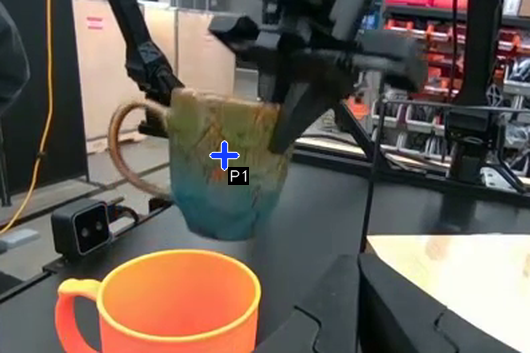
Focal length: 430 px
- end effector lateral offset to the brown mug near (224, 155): left 0.075 m
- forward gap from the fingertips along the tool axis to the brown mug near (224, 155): 0.214 m
